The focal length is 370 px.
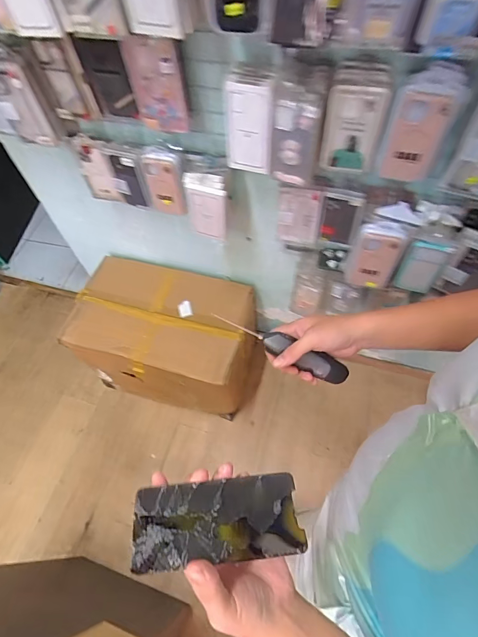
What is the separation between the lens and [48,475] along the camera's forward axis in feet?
4.895

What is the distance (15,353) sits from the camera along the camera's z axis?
1784 millimetres

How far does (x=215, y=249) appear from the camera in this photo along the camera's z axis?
1.240 metres

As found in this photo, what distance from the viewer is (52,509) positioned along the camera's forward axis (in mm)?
1424

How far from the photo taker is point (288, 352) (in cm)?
52.7

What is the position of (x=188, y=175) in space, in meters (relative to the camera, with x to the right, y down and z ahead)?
(-0.117, -0.333, 0.850)

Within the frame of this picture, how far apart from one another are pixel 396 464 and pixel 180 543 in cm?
20.3

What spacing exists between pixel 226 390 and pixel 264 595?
2.987 feet

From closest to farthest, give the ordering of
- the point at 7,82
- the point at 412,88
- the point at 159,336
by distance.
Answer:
the point at 412,88 → the point at 7,82 → the point at 159,336

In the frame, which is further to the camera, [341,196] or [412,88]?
[341,196]

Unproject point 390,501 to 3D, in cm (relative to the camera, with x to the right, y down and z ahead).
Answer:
(12.2, 14.9, 29.7)

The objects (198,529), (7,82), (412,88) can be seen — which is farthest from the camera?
(7,82)

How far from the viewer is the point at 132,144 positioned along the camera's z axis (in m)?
0.965

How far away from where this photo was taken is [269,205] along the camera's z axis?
3.290ft

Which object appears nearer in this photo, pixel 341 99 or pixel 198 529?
pixel 198 529

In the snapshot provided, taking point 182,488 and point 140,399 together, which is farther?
point 140,399

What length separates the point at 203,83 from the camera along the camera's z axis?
0.793 meters

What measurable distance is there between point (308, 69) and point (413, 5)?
17.7 centimetres

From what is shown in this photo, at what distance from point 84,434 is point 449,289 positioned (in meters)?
1.455

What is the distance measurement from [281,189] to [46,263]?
169.0cm

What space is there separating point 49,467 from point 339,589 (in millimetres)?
1369

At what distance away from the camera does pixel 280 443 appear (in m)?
1.517

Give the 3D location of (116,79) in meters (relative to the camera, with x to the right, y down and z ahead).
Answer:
(-0.262, -0.512, 0.781)
